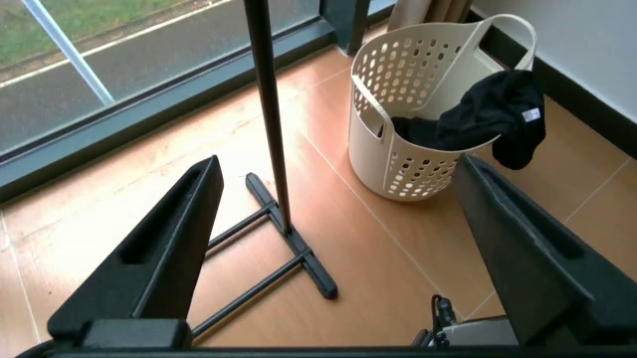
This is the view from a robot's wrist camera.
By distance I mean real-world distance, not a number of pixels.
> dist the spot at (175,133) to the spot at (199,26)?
Approx. 0.319 metres
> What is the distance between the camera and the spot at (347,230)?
Approx. 0.868 metres
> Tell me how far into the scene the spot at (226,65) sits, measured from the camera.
Approx. 1.041 metres
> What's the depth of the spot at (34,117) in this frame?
Approx. 0.834 metres
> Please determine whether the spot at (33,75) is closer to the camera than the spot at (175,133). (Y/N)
Y
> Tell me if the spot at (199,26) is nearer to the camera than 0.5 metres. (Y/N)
N
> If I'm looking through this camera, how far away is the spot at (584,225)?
Approx. 0.901 metres
